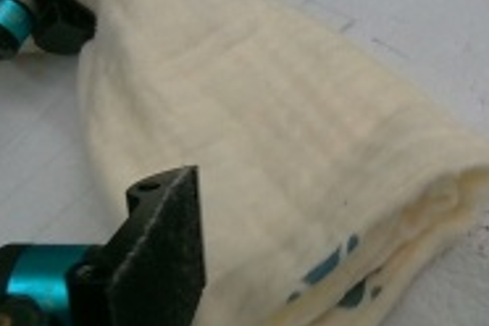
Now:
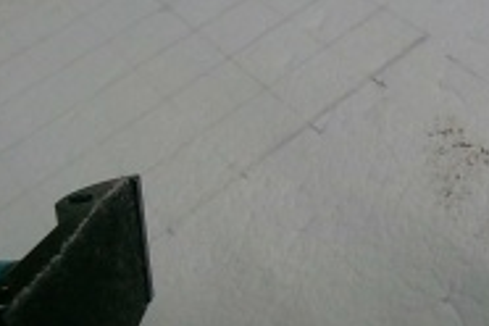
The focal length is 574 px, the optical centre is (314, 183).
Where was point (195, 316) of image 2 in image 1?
hidden
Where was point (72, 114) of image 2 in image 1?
[18, 139]
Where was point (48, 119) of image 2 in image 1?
out of view
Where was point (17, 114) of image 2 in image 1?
out of view
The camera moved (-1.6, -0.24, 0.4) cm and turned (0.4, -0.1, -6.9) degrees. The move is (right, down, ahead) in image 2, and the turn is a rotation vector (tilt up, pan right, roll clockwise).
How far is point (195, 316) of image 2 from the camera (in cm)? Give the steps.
Match in image 1: hidden, so can't triangulate
Estimated depth ≈ 13.1 cm
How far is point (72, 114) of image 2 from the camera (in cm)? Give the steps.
Match in image 1: (18, 139)
Lens distortion: small
With the camera's turn undone = (18, 139) rotated by (-0.4, 0.1, 6.9) degrees = (27, 108)
Disparity in x = 27 − 72 = -45 px
Pixels from centre = 27 − 314 = -287 px
Depth = (focal length × move right − pixels from centre × move ahead) / disparity = (574 × (-1.6) − (-287) × 0.4) / (-45) = (-918.4 − (-114.8)) / (-45) = -803.6 / (-45) = 17.9 cm
